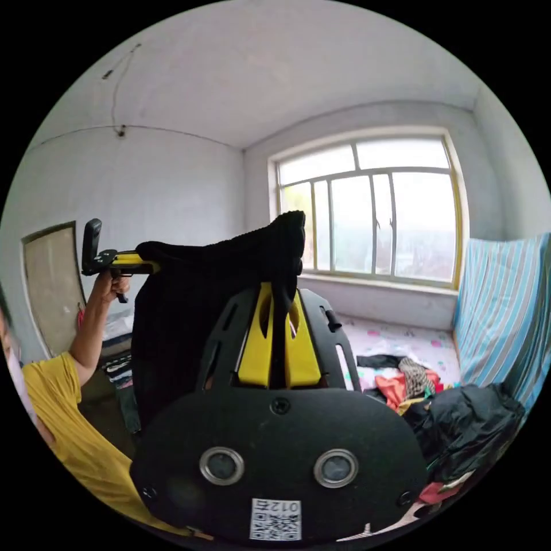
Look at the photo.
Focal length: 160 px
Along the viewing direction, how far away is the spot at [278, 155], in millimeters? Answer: The distance between the lens and the spot at [278, 155] is 2129 mm.
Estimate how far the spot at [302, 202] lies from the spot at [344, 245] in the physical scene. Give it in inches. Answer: The direct distance between the spot at [344, 245] and the spot at [302, 202] works out to 35.7 in.
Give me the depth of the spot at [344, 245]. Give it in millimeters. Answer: Measured from the camera, the spot at [344, 245] is 2049 mm away.
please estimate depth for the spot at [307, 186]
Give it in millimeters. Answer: The spot at [307, 186] sits 2157 mm from the camera.
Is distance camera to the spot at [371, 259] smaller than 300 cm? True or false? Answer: true
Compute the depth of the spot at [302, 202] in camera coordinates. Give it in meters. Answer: The spot at [302, 202] has a depth from the camera of 2.272 m.
